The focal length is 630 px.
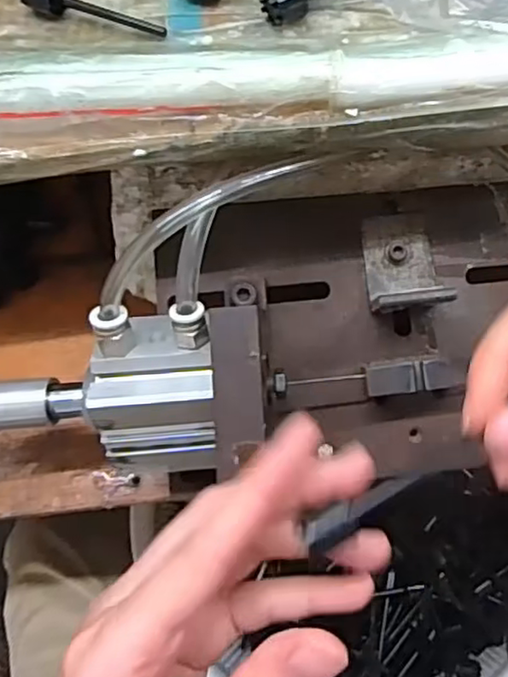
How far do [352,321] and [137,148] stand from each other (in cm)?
13.7

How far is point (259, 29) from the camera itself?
26.0cm

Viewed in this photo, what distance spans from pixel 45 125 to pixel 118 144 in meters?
0.027

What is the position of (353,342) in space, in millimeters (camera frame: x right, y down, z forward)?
(54, 0, 322)

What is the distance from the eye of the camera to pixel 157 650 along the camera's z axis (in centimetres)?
19.2

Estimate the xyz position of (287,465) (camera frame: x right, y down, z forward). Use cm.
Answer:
(1.2, 3.7, 19.6)

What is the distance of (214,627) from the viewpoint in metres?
0.227

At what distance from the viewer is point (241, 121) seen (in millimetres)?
245

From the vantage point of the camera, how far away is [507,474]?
19.2cm

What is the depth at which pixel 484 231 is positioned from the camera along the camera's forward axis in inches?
12.36

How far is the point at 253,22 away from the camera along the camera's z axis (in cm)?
26.2

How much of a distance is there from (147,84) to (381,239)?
0.138 meters

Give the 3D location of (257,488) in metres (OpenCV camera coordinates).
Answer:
(0.003, 0.043, 0.194)

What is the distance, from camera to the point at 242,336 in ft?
0.846

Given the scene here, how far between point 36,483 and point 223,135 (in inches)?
8.44

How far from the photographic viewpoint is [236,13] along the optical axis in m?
0.268

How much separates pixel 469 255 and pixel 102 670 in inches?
9.39
